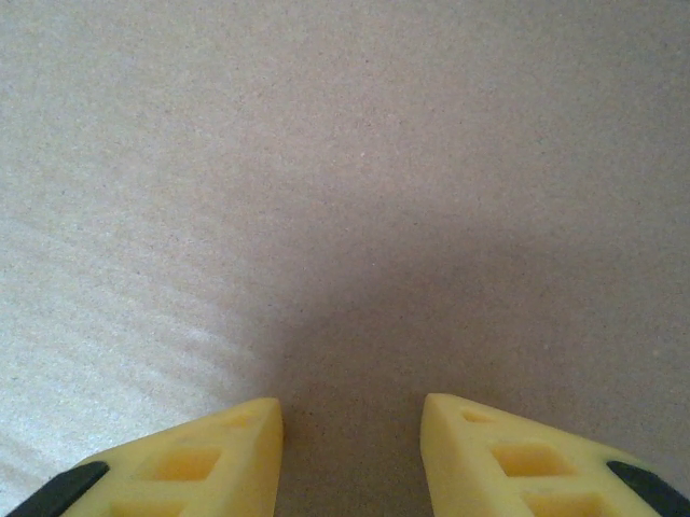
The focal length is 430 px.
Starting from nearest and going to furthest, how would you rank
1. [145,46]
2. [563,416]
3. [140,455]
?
[140,455], [563,416], [145,46]

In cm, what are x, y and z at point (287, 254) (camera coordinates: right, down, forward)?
(-1.4, -0.2, 10.2)

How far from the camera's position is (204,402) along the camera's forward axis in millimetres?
100

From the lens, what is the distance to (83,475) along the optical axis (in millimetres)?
61

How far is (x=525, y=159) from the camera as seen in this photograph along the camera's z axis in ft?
0.323

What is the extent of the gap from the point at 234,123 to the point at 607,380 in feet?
0.346

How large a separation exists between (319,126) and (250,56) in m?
0.027

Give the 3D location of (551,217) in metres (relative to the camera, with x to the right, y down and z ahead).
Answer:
(0.047, -0.010, 0.096)

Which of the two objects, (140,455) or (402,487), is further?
(402,487)

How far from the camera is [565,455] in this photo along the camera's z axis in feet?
0.212

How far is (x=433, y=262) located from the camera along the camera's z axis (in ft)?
0.322

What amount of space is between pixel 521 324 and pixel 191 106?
97 millimetres

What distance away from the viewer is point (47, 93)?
0.376 ft

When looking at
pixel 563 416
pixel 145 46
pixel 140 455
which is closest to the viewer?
pixel 140 455

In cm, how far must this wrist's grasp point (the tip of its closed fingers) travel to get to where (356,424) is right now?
0.4

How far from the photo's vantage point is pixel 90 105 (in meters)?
0.113

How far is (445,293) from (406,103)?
47 millimetres

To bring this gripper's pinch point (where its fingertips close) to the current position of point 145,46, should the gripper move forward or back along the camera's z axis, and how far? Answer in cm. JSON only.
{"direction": "forward", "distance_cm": 2.0}

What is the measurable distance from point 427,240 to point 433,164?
0.018m

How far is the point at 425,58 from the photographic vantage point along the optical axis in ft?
0.340

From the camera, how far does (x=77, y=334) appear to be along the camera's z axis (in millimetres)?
106

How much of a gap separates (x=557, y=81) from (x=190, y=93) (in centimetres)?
9.1

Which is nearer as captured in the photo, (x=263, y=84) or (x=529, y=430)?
(x=529, y=430)

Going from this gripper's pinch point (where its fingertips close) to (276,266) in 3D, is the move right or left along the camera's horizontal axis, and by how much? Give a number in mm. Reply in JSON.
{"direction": "left", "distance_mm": 18}

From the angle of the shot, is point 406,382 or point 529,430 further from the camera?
point 406,382

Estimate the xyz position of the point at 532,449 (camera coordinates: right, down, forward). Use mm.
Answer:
(31, 31, 70)

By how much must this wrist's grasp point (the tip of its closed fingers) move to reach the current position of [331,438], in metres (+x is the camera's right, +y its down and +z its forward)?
(-0.005, 0.005, 0.003)
